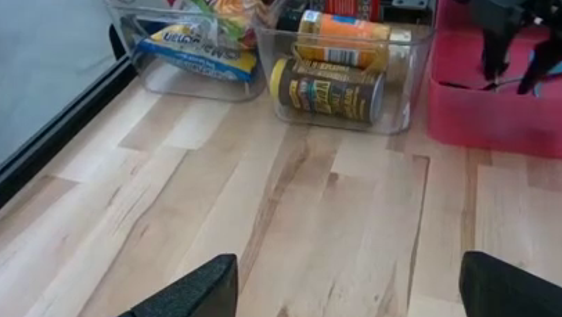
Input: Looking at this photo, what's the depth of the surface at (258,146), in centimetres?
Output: 45.1
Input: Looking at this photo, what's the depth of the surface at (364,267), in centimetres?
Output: 33.3
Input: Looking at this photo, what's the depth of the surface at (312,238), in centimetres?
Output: 35.8
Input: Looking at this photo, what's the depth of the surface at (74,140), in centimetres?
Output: 47.9
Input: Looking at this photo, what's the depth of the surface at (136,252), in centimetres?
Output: 36.0
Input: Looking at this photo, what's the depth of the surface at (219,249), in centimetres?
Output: 35.6
